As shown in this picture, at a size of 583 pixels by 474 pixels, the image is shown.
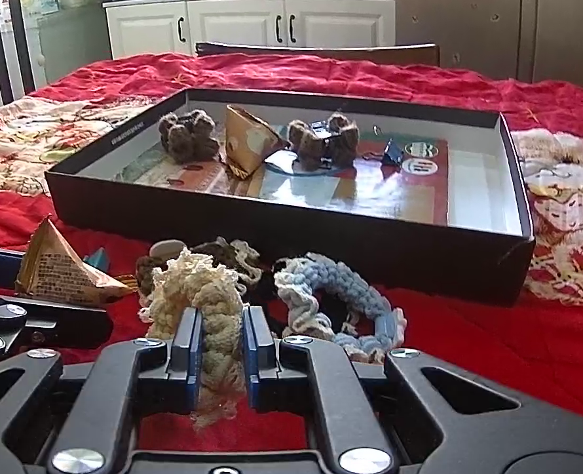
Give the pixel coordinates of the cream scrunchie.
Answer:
[201,299]

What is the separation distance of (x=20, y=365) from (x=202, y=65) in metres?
0.693

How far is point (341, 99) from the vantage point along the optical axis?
437mm

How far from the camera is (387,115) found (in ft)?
1.412

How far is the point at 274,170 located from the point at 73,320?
23.5cm

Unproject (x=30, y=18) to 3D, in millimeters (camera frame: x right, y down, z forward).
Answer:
(-1084, -919, 1698)

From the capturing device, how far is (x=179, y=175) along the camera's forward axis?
380 millimetres

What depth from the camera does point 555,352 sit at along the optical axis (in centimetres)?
21.3

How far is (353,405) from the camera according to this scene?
74mm

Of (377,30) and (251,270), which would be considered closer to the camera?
(251,270)

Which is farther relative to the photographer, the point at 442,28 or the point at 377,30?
the point at 377,30

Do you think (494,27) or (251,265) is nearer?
(251,265)

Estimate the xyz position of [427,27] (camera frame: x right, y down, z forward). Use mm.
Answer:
(425, -614, 1336)

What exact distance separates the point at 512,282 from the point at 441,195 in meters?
0.115

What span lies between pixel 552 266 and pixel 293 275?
0.556ft

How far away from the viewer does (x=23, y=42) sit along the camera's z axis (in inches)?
66.13

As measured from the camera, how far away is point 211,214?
0.280 metres

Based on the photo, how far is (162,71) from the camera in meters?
0.687
